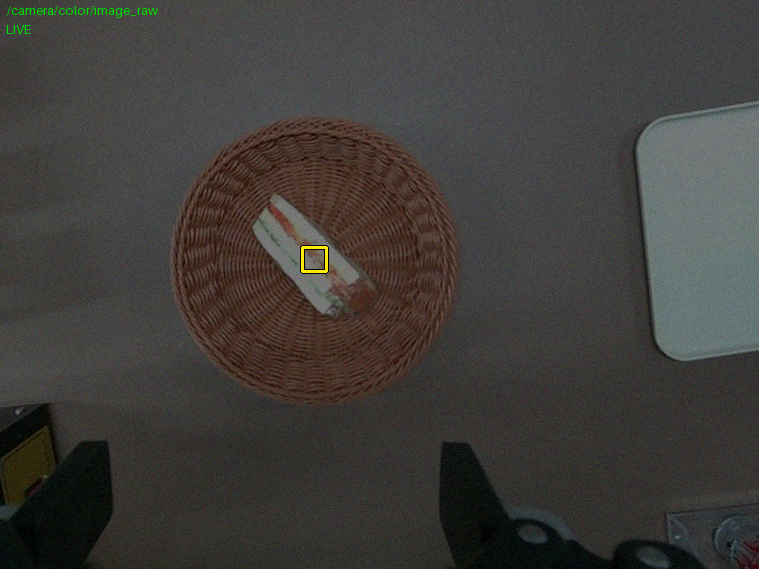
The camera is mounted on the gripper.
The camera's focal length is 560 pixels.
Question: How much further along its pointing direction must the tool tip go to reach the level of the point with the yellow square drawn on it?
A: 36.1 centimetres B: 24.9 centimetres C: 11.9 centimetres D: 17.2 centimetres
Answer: A

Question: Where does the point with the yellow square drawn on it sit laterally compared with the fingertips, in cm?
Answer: Right: 0.7 centimetres

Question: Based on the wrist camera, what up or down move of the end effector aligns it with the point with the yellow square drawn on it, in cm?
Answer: Up: 0.4 centimetres

